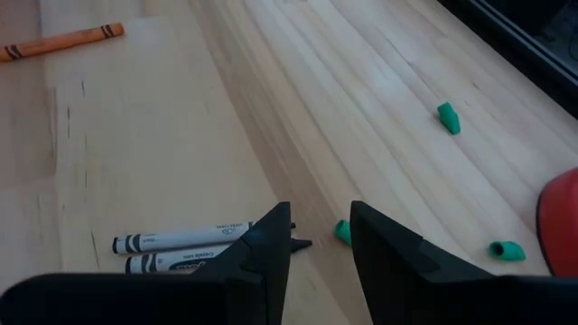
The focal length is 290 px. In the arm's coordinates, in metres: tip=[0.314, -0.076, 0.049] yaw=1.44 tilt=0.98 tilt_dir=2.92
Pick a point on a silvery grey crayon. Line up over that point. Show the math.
Silvery grey crayon: pixel (185, 260)
Going straight down, the gripper lands at: (298, 259)
Error right in the picture ≈ -0.057 m
Error up in the picture ≈ -0.004 m
Picture right, in the arm's axes = (cos(yaw), sin(yaw)) = (cos(1.44), sin(1.44)) = (0.130, 0.991)
Picture up, in the arm's axes = (-sin(yaw), cos(yaw)) = (-0.991, 0.130)
Move = error right · picture right + error up · picture up = -0.057 · (0.130, 0.991) + (-0.004) · (-0.991, 0.130) = (-0.003, -0.057) m
New position = tip + move = (0.314, -0.076) + (-0.003, -0.057) = (0.311, -0.133) m
Distance to move = √((-0.003)² + (-0.057)²) = 0.057 m
Lined up before the move (within 0.02 m)? 0.057 ≥ 0.02, so no
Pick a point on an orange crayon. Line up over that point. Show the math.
Orange crayon: pixel (34, 48)
Going straight down, the gripper lands at: (298, 259)
Error right in the picture ≈ -0.189 m
Error up in the picture ≈ 0.136 m
Picture right, in the arm's axes = (cos(yaw), sin(yaw)) = (cos(1.44), sin(1.44)) = (0.130, 0.991)
Picture up, in the arm's axes = (-sin(yaw), cos(yaw)) = (-0.991, 0.130)
Move = error right · picture right + error up · picture up = -0.189 · (0.130, 0.991) + 0.136 · (-0.991, 0.130) = (-0.159, -0.170) m
New position = tip + move = (0.314, -0.076) + (-0.159, -0.170) = (0.155, -0.246) m
Distance to move = √((-0.159)² + (-0.170)²) = 0.233 m
Lined up before the move (within 0.02 m)? 0.233 ≥ 0.02, so no
